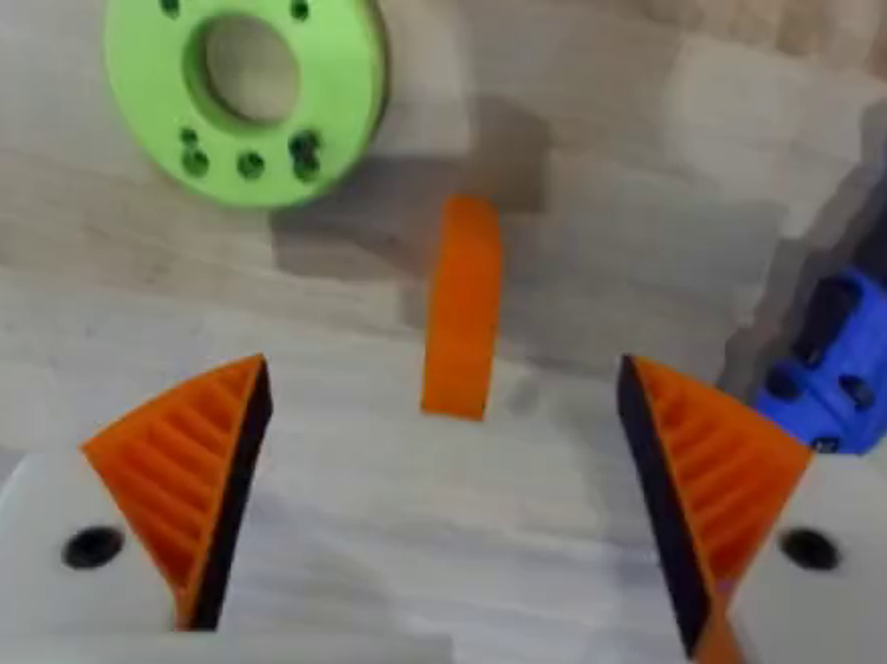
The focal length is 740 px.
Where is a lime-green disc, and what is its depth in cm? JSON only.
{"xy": [256, 164], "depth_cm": 25.9}
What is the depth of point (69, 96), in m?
0.260
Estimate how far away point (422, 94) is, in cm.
25.8
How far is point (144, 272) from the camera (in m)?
0.294
